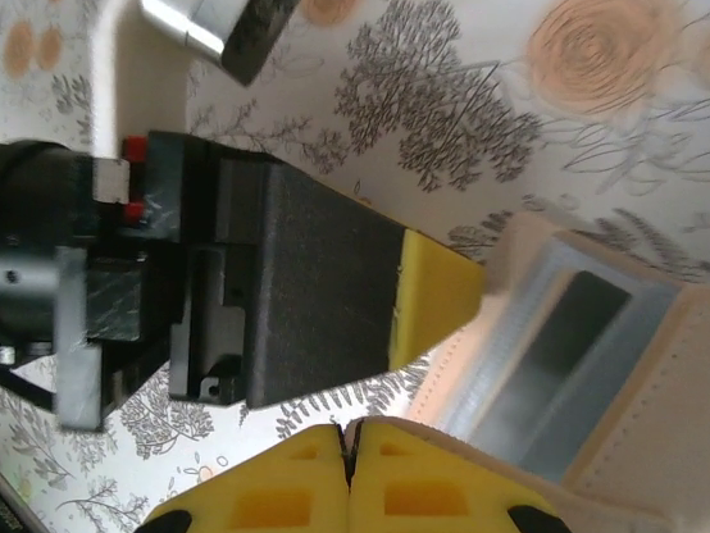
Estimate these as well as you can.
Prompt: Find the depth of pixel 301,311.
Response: Around 12 centimeters.

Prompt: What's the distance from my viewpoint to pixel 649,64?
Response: Around 14 centimeters.

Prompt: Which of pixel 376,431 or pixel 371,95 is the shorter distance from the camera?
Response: Pixel 376,431.

